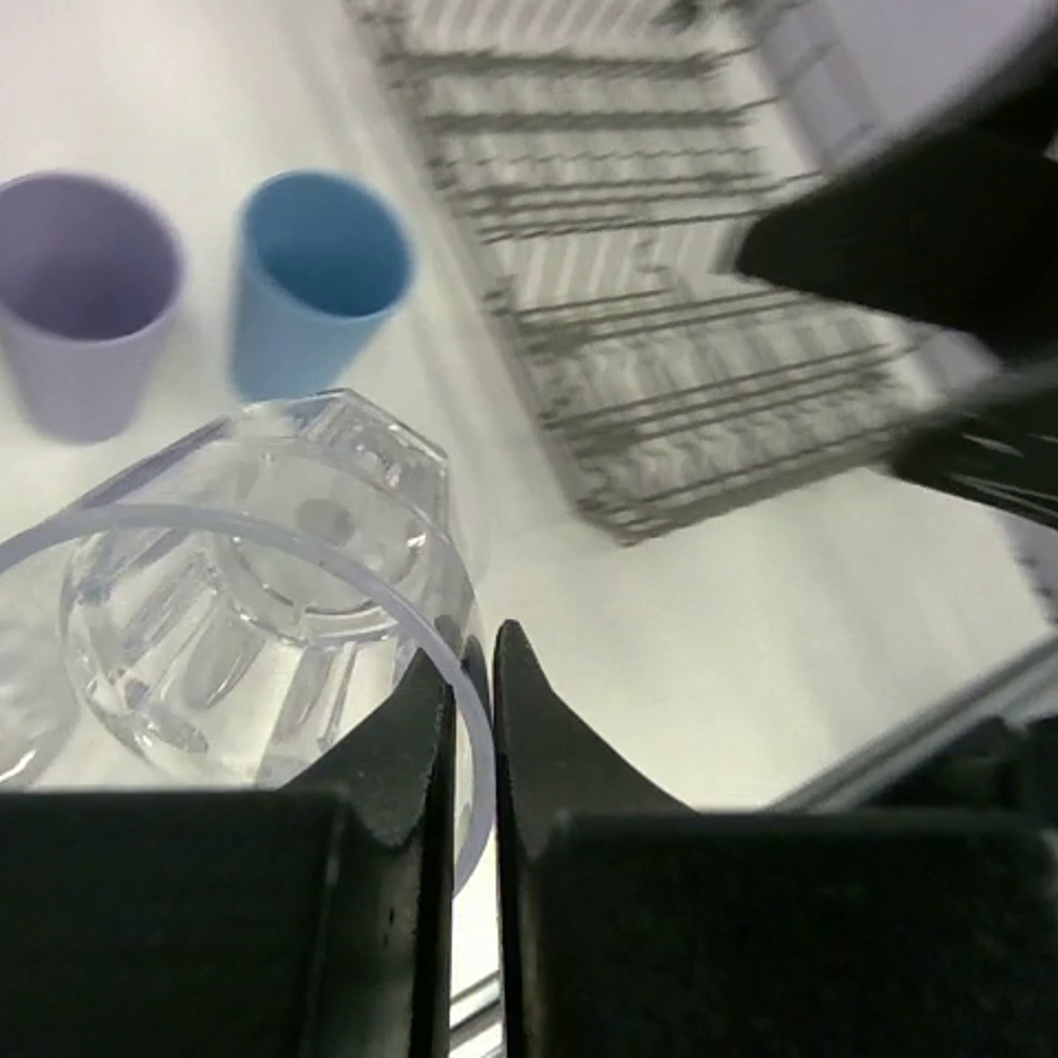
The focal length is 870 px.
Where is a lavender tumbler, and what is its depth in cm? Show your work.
Location: (76, 263)
Opposite edges: (39, 174), (136, 413)
Apparent span = sqrt((136 - 39)^2 + (413 - 174)^2) = 258 px
Real span: about 12.3 cm
Depth = focal length * real span / apparent span = 870 * 12.3 / 258 = 41.5 cm
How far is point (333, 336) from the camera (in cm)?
41.8
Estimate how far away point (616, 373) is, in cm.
63.0
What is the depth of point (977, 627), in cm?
70.6
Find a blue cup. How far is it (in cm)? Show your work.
Location: (325, 265)
Opposite edges: (318, 390), (330, 174)
Apparent span = sqrt((330 - 318)^2 + (390 - 174)^2) = 216 px
Real span: about 11.2 cm
Depth = focal length * real span / apparent span = 870 * 11.2 / 216 = 45.1 cm
